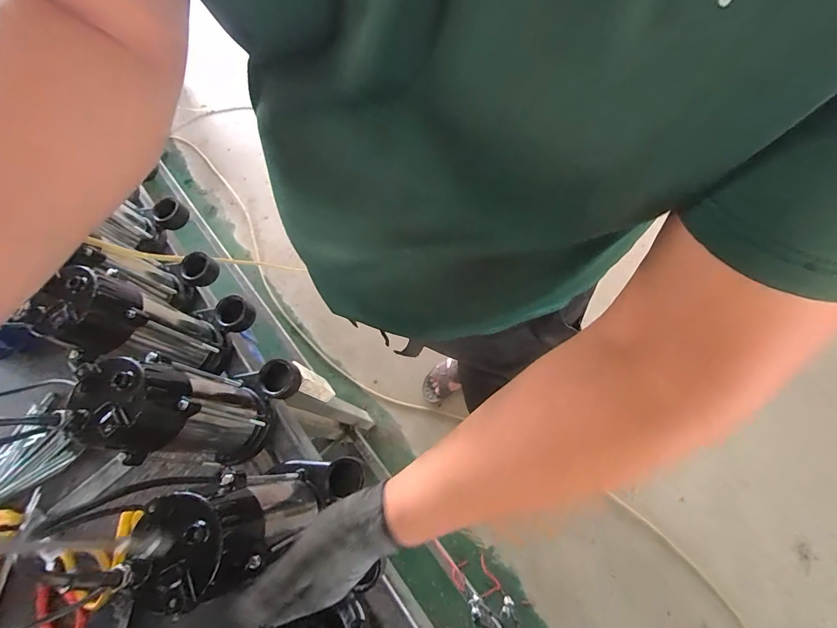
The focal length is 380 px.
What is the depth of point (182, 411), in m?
0.421
